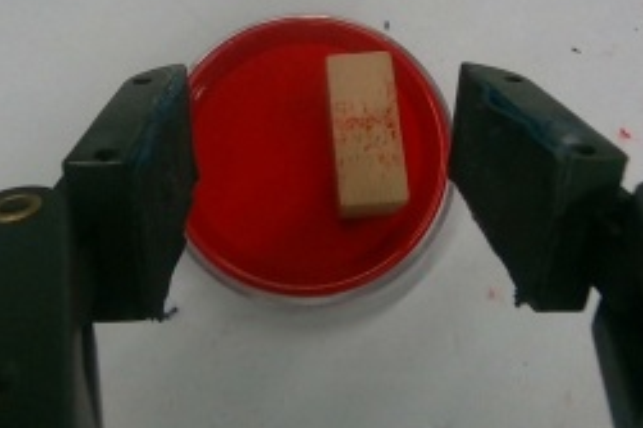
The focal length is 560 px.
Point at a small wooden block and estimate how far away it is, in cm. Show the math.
Position in the image: (367, 142)
Endpoints: (359, 55), (375, 213)
Size in the image = sqrt((375 - 359)^2 + (213 - 55)^2) = 159 px
Real size ≈ 3.7 cm
Depth = focal length * real size / size in the image = 560 * 3.7 / 159 = 13.0 cm
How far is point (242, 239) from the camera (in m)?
0.141
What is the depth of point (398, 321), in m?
0.148
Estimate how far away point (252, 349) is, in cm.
14.7
